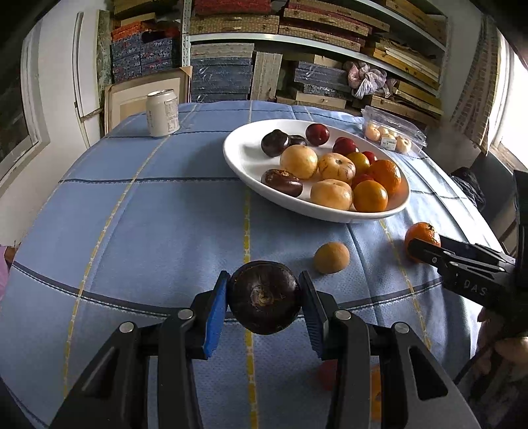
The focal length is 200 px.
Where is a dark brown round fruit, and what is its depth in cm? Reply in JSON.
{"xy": [263, 289], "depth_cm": 10.5}
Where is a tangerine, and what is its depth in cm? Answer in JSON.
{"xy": [383, 172], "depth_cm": 20.7}
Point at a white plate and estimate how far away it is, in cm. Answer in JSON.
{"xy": [244, 155], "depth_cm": 25.9}
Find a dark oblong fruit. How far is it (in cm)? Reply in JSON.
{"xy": [274, 143], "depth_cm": 25.5}
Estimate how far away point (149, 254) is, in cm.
15.8
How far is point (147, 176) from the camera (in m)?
0.236
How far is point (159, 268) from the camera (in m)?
0.151
